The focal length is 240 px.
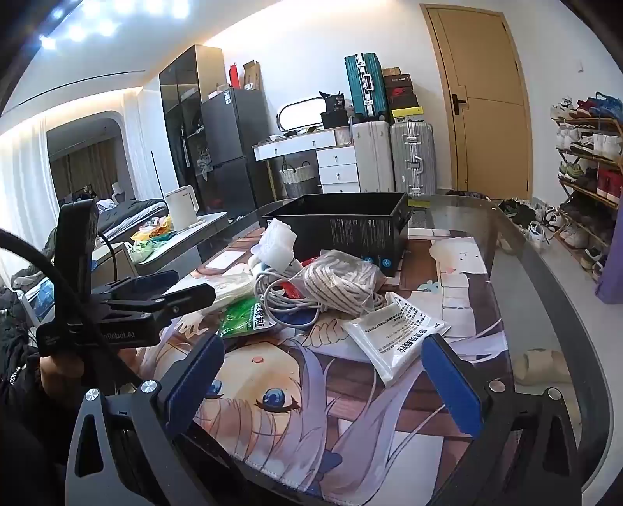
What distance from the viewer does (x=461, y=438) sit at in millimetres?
100

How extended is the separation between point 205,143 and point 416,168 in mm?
2144

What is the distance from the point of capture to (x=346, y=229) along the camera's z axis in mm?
253

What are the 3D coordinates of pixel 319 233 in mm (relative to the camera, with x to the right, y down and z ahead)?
(-5, -43, 270)

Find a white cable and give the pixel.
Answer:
(280, 296)

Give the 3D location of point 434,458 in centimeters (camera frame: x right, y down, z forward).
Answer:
(6.3, 10.7, 9.5)

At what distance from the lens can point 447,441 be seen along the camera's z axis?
0.10 m

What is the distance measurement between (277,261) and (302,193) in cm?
194.3

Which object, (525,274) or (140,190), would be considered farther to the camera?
(140,190)

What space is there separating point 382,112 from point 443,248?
5.476 ft

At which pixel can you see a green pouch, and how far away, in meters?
[241,317], 0.219 meters

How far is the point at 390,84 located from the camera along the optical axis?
1.40 metres

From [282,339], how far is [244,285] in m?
0.09

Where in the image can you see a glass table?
(518,249)

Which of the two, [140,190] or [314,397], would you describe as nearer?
[314,397]

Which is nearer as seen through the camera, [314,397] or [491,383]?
[491,383]

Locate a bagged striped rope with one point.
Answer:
[339, 280]

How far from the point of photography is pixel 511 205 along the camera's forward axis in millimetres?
1317

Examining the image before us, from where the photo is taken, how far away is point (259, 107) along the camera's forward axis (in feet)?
6.51

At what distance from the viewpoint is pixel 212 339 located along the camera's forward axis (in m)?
0.09

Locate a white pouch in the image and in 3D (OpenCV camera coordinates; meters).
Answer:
(397, 339), at (0.059, 0.054, 0.179)

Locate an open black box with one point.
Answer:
(351, 222)

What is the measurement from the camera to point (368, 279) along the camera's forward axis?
0.20 metres
